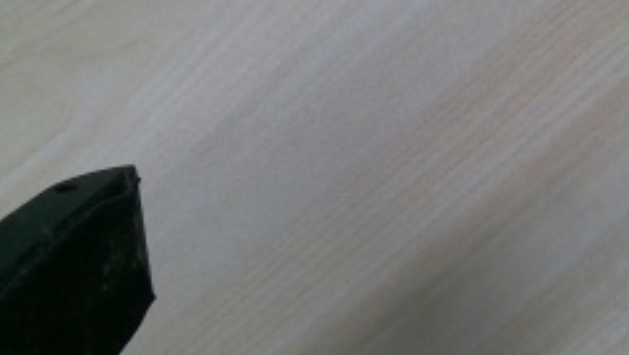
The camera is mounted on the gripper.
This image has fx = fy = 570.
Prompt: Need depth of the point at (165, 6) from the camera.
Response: ~178 millimetres

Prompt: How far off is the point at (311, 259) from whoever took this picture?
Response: ~158 millimetres

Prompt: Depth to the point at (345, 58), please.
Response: ~165 millimetres

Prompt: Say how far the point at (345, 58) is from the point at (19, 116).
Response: ~100 millimetres

